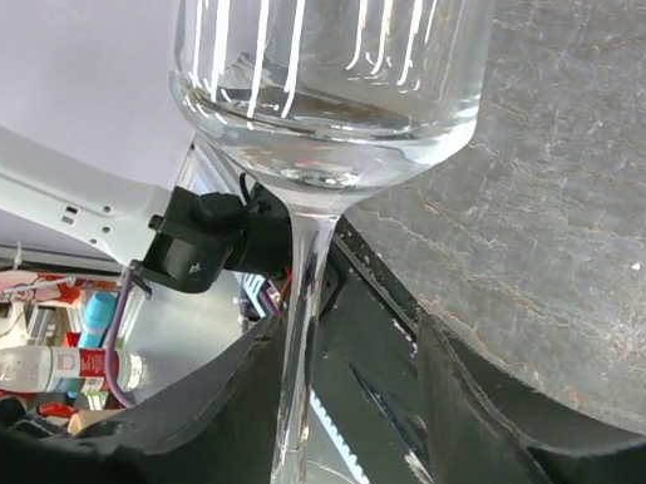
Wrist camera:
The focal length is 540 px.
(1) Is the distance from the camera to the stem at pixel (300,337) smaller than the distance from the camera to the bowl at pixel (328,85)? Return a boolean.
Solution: False
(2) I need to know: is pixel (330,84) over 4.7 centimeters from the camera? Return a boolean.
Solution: True
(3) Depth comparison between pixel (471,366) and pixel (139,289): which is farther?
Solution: pixel (139,289)
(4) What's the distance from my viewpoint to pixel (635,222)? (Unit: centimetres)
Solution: 31.1
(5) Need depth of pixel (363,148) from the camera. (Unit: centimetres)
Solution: 10.5
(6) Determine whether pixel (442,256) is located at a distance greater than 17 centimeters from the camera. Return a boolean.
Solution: True
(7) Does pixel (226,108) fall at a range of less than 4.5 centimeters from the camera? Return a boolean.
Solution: False
